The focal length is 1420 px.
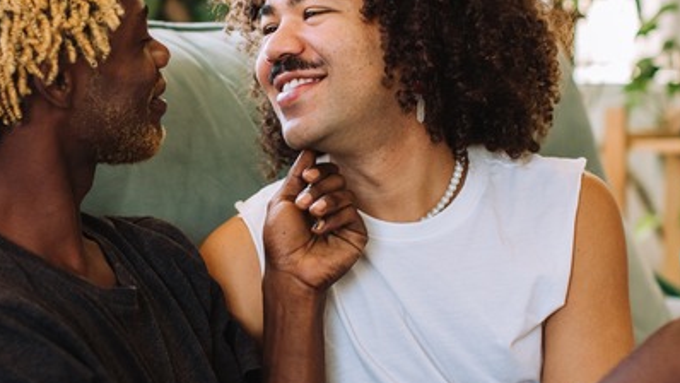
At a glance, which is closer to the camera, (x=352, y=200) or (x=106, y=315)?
(x=106, y=315)

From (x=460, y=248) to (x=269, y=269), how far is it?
0.71 ft

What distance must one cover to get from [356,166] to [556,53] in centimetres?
30

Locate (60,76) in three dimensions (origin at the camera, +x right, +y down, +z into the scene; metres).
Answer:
(-0.25, -0.10, 1.26)

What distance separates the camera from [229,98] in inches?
68.9

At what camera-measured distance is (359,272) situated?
155cm

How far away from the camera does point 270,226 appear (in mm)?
1479

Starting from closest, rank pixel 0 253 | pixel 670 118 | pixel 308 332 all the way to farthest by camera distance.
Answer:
pixel 0 253 → pixel 308 332 → pixel 670 118

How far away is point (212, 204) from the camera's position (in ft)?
5.43

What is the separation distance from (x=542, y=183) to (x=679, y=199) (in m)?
2.71

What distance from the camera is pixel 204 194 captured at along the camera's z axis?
5.41ft

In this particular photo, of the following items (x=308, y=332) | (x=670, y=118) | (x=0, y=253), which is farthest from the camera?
(x=670, y=118)

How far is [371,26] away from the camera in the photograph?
1.53 metres

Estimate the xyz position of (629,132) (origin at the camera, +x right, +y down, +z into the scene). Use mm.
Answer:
(776, -157, 3894)

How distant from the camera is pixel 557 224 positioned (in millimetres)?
1557

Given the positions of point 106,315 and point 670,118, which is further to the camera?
point 670,118

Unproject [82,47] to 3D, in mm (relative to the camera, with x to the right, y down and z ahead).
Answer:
(-227, -128, 1253)

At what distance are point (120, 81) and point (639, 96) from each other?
346 cm

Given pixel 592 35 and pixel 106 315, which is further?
pixel 592 35

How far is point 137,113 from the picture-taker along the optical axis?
1.32 metres

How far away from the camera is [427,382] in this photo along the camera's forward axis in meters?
1.53

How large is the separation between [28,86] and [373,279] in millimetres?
481

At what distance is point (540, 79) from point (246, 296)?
0.43m
